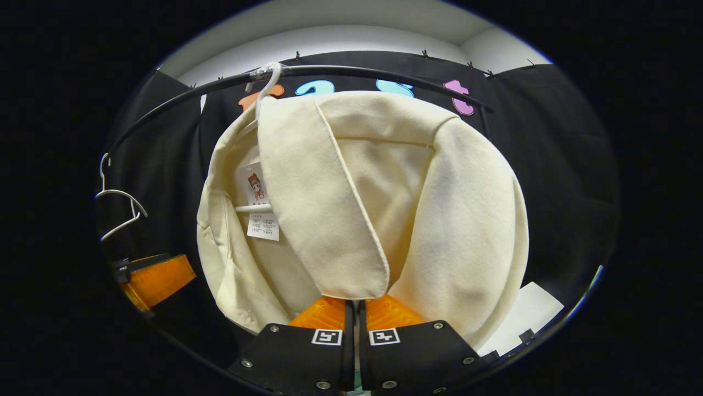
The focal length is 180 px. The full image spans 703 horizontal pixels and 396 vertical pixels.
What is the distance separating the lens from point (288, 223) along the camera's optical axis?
0.110 metres

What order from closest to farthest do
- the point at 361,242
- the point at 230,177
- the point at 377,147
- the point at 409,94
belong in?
the point at 361,242 < the point at 377,147 < the point at 230,177 < the point at 409,94

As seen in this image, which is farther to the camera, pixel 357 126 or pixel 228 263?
pixel 228 263

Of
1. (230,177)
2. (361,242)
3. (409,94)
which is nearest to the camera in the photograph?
(361,242)

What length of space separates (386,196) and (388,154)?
3.9 cm

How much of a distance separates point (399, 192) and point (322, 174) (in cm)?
6.3

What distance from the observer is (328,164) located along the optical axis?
0.353 feet

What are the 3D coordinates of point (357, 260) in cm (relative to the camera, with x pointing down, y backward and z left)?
(4.2, -10.4, -0.3)

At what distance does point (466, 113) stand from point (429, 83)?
33.24 inches

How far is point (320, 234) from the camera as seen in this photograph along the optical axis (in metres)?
0.106

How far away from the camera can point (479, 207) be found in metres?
0.093

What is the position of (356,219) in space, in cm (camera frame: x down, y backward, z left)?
(1.2, -10.3, -0.2)

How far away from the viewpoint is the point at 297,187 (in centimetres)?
11.0

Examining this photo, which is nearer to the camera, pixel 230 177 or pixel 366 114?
pixel 366 114

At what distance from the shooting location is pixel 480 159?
0.312 ft

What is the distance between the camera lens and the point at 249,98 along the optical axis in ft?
2.417

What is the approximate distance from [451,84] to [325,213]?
1.195 meters

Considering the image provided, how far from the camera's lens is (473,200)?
9.7 centimetres

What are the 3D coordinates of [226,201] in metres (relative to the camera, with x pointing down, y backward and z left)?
(-0.002, -0.173, 0.156)

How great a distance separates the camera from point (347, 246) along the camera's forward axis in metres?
0.105

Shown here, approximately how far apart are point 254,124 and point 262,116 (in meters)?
0.045

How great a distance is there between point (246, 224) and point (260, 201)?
0.144ft

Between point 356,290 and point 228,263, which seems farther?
point 228,263
